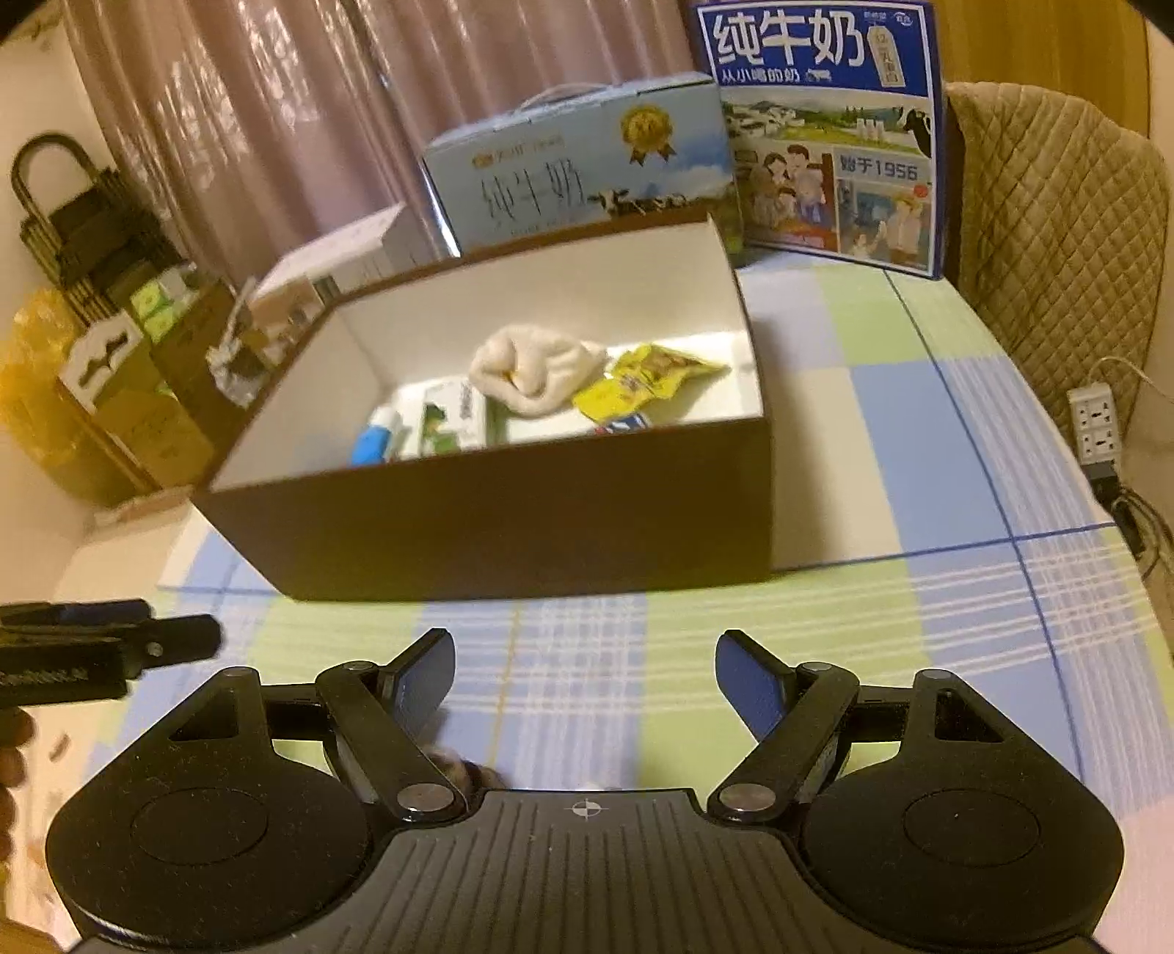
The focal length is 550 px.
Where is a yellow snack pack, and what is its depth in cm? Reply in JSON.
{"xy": [650, 372], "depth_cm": 39.8}
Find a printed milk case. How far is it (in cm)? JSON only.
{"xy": [829, 91], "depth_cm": 35.0}
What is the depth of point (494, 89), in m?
1.077
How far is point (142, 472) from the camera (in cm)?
106.6
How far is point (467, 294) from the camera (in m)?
0.433
